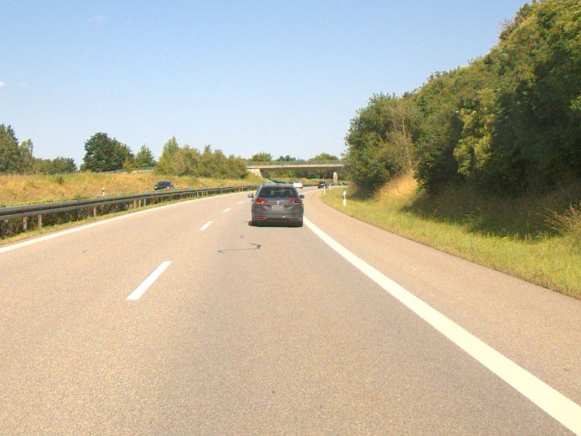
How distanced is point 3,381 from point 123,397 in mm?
1058

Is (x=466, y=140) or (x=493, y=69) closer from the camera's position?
(x=466, y=140)

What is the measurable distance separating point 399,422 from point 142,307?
5798 mm

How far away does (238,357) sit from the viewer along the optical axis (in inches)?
339

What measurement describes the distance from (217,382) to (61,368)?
1.34 meters

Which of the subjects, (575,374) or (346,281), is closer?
(575,374)

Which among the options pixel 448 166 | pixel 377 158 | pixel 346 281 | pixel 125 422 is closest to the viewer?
pixel 125 422

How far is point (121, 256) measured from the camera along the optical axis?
62.2 feet

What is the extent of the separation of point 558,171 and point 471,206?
7.70 meters

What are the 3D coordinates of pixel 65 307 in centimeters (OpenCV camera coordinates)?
(-264, 100, 1145)

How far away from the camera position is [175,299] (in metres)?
12.5

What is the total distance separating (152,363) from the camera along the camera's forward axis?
8106 millimetres

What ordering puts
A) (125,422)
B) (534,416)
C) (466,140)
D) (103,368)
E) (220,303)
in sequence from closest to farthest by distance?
(125,422) → (534,416) → (103,368) → (220,303) → (466,140)

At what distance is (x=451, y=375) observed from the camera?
7.86 metres

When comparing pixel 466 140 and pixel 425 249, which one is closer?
pixel 425 249

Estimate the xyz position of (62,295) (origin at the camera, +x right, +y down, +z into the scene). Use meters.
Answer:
(-2.95, 0.96, 12.66)

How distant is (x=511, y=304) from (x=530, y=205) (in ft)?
56.0

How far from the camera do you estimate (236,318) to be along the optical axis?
1079cm

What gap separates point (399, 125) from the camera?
76022mm

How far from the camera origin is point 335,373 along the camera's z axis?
25.8 feet

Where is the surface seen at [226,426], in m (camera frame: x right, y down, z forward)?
(-0.40, 1.23, 6.14)

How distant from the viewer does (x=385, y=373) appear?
311 inches

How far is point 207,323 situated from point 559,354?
3578 millimetres
